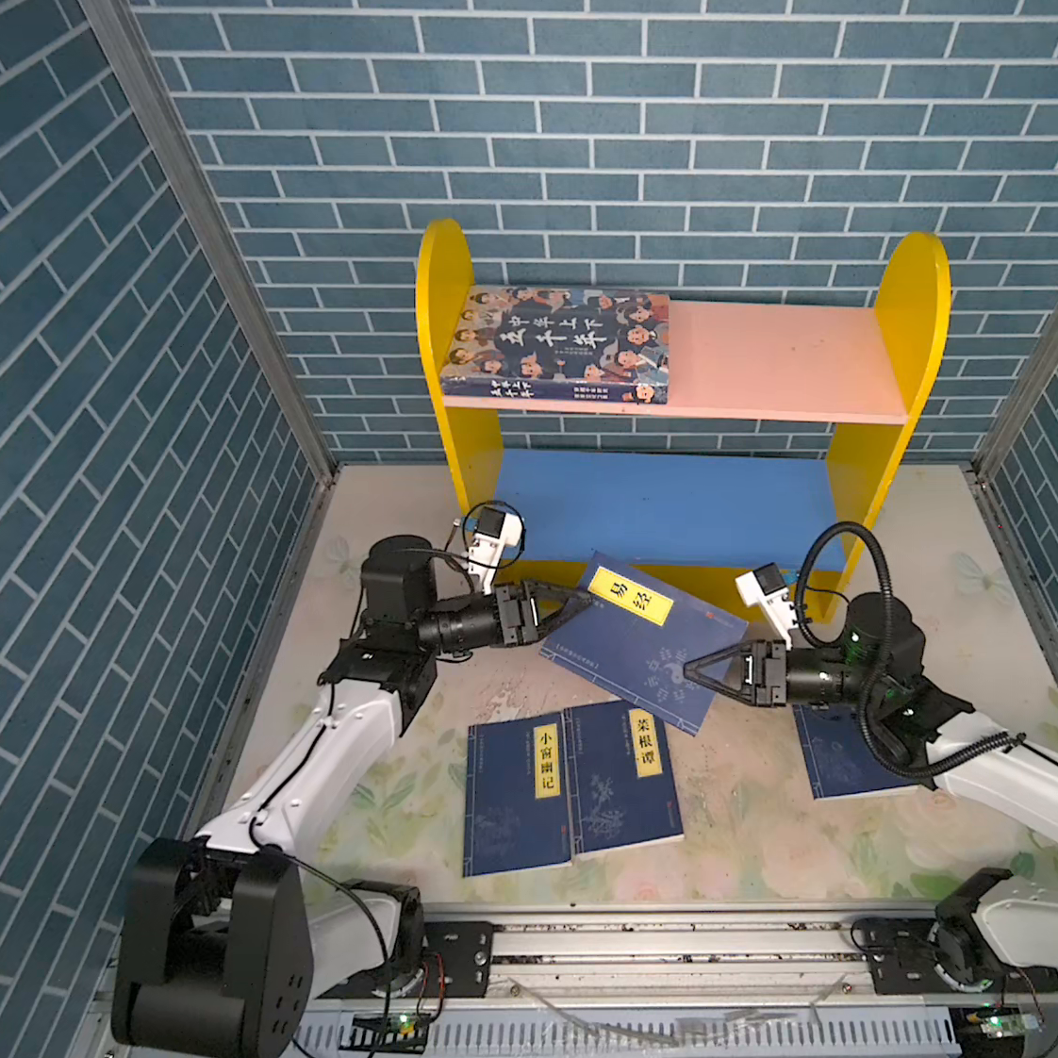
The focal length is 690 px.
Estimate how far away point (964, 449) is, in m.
1.274
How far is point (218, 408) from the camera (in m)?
0.975
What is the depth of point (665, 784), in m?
0.859
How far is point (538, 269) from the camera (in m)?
0.998
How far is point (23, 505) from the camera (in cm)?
65.1
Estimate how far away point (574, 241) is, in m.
0.964
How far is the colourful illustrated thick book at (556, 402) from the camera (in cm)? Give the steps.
Actual size ≈ 23.3 cm
Opposite edges: (445, 398), (667, 405)
Apparent size = √((667 - 445)² + (405 - 398)²) = 222 px
Distance = focal length × actual size / apparent size = 690 × 23.3 / 222 = 72.4 cm
